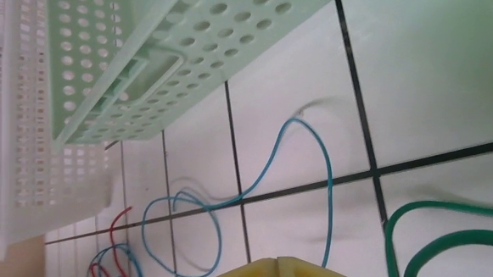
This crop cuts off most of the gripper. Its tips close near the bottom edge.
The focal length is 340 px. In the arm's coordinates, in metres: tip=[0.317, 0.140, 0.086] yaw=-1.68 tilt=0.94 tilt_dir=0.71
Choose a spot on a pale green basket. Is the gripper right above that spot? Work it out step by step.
Pale green basket: pixel (154, 24)
Spot straight below the gripper: (402, 243)
Error right in the picture: about -0.063 m
Error up in the picture: about 0.096 m
Picture right, in the arm's axes = (cos(yaw), sin(yaw)) = (cos(-1.68), sin(-1.68)) = (-0.109, -0.994)
Picture up, in the arm's axes = (-sin(yaw), cos(yaw)) = (0.994, -0.109)
Move = error right * picture right + error up * picture up = -0.063 * (-0.109, -0.994) + 0.096 * (0.994, -0.109) = (0.102, 0.052) m
New position = tip + move = (0.317, 0.140) + (0.102, 0.052) = (0.419, 0.192) m
Distance to move = sqrt(0.102^2 + 0.052^2) = 0.114 m
Lined up (within 0.02 m)? 0.114 >= 0.02, so no
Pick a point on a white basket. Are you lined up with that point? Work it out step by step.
White basket: pixel (52, 191)
Spot straight below the gripper: (402, 243)
Error right in the picture: about -0.336 m
Error up in the picture: about 0.030 m
Picture right, in the arm's axes = (cos(yaw), sin(yaw)) = (cos(-1.68), sin(-1.68)) = (-0.109, -0.994)
Picture up, in the arm's axes = (-sin(yaw), cos(yaw)) = (0.994, -0.109)
Move = error right * picture right + error up * picture up = -0.336 * (-0.109, -0.994) + 0.030 * (0.994, -0.109) = (0.066, 0.331) m
New position = tip + move = (0.317, 0.140) + (0.066, 0.331) = (0.383, 0.471) m
Distance to move = sqrt(0.066^2 + 0.331^2) = 0.338 m
Lined up (within 0.02 m)? 0.338 >= 0.02, so no
